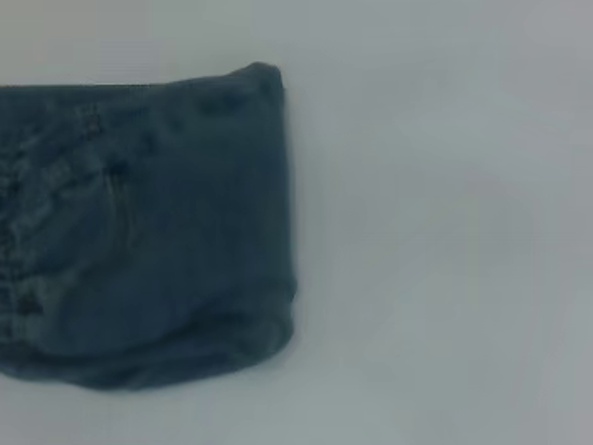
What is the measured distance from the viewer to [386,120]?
2.269 feet

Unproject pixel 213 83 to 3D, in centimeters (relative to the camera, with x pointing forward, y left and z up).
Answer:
(69.1, 5.6, 9.4)

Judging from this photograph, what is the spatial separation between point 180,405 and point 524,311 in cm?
21.8

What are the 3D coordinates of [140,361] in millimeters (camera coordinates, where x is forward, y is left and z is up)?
(617, 96, -86)

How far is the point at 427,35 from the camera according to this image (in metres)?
0.72

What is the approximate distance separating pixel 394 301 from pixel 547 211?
0.11m

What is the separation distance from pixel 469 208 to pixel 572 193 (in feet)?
0.21

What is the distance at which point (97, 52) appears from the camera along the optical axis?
75.0 centimetres

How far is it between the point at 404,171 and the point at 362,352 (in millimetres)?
129

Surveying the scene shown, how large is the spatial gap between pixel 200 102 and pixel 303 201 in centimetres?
9.8

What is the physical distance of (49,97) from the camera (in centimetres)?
70.9

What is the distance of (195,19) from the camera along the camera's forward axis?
753 millimetres

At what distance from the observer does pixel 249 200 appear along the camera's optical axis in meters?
0.64

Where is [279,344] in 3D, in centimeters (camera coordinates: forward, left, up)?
(61.5, 1.0, -7.5)

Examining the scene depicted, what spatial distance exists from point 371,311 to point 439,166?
0.11 meters

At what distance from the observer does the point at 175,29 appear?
75.1 centimetres

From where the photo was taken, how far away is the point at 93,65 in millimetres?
745

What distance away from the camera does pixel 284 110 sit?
694 mm
